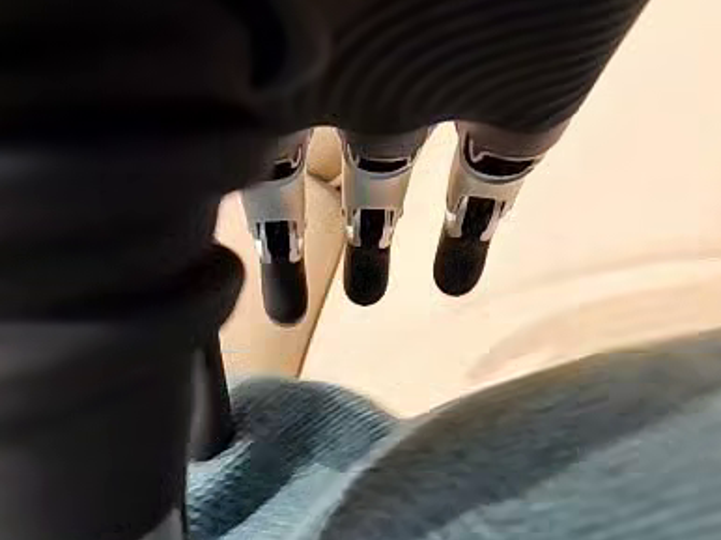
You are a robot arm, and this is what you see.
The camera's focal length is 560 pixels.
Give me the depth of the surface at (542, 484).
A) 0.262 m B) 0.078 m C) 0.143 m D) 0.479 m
B
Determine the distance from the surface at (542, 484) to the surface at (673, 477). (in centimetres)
1.6 cm
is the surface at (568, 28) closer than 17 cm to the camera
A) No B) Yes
B
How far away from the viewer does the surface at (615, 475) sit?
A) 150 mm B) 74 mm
B
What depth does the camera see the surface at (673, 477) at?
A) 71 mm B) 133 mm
A
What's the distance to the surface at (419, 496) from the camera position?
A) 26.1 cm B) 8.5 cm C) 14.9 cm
B
